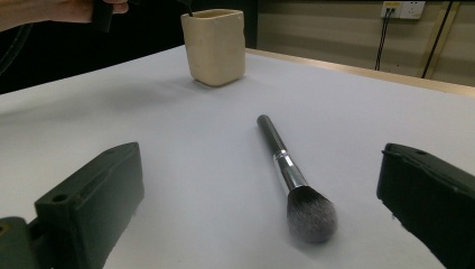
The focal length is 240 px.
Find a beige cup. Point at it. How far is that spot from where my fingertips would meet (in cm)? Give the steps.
Where the fingertips would meet: at (256, 148), depth ≈ 11.2 cm
Beige cup: at (213, 29), depth ≈ 35.8 cm
Forward = object depth - fingertip depth = 35.8 - 11.2 = 24.6 cm
Right of the fingertips ≈ -4.4 cm
Down from the fingertips ≈ -16.0 cm
Distance = √(forward² + right² + down²) = √(24.6² + (-4.4)² + (-16.0)²) = 29.7 cm
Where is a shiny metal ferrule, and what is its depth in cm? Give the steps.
Position in the image: (292, 181)
Edges: (279, 174), (296, 166)
Size in pixels = √((296 - 279)² + (174 - 166)²) = 19 px
Real size ≈ 1.5 cm
Depth = focal length × real size / size in pixels = 240 × 1.5 / 19 = 18.9 cm
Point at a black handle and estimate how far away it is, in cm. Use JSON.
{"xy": [103, 11], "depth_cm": 34.4}
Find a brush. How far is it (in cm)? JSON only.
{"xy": [310, 210], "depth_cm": 16.1}
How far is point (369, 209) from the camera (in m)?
0.19
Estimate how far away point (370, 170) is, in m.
0.22
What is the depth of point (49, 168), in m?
0.26
